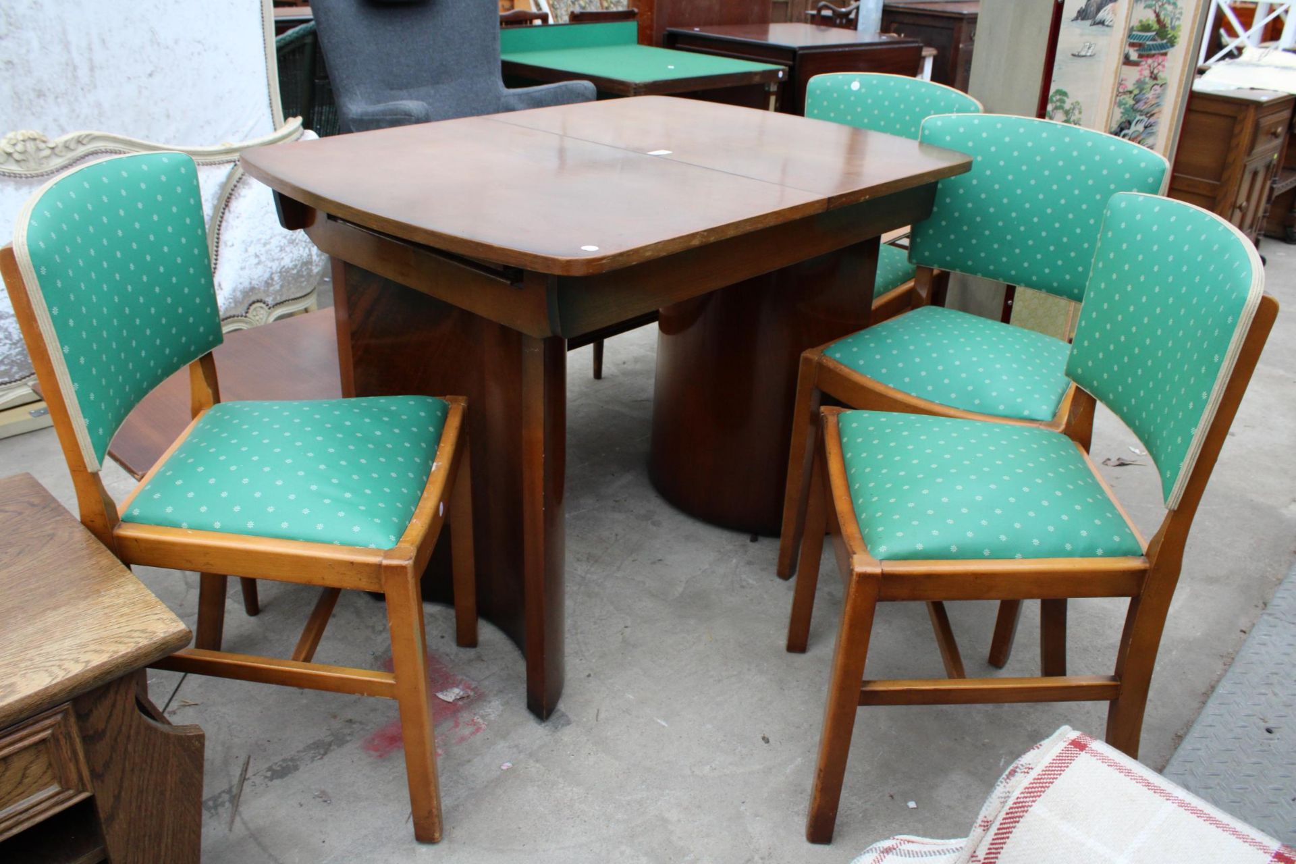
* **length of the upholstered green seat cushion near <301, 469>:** 0.38 meters
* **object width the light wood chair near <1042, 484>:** 0.48 meters
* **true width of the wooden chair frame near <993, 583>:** 0.53 meters
